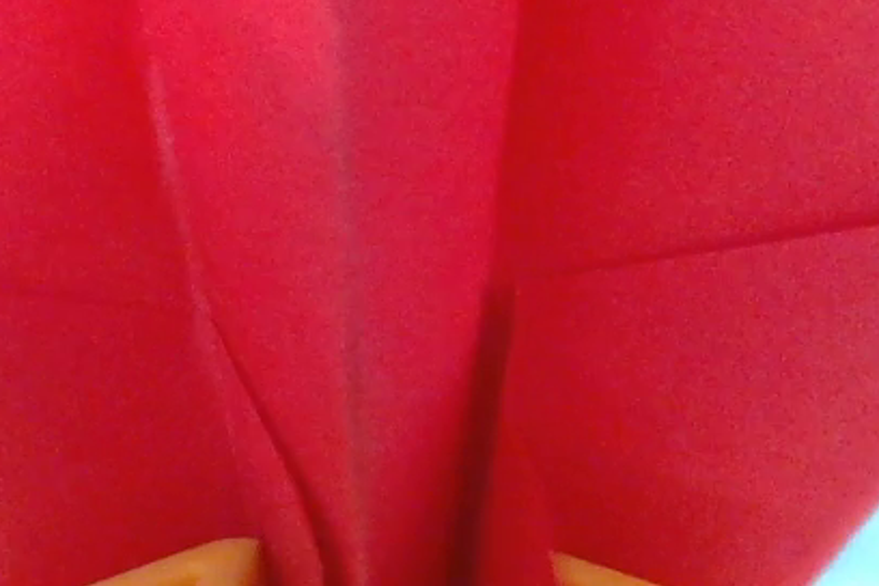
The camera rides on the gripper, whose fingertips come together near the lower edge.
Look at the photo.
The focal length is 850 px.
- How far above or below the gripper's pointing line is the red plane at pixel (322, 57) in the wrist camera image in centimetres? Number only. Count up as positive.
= +5.9
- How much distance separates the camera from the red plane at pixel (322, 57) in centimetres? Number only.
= 6.2
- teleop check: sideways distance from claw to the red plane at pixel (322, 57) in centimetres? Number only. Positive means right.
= -0.4
